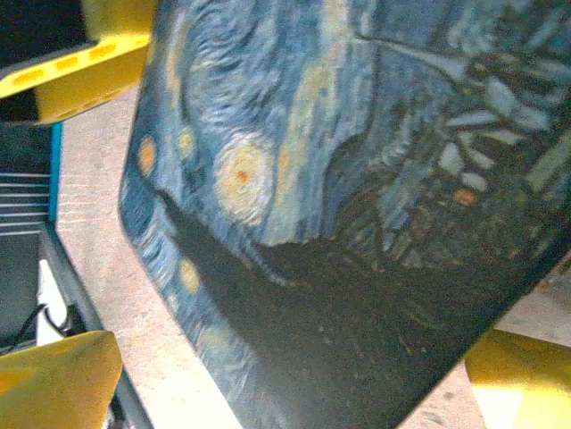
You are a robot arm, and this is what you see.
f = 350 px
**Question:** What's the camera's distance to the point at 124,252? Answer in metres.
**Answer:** approximately 0.348 m

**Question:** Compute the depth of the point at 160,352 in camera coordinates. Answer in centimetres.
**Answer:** approximately 30.2 cm

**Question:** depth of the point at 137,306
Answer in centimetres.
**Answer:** approximately 33.1 cm

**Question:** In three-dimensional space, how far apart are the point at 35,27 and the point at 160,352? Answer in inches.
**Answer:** approximately 10.7 in

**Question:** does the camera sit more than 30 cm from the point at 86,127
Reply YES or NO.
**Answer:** YES

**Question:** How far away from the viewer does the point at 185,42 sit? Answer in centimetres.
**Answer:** approximately 9.5 cm

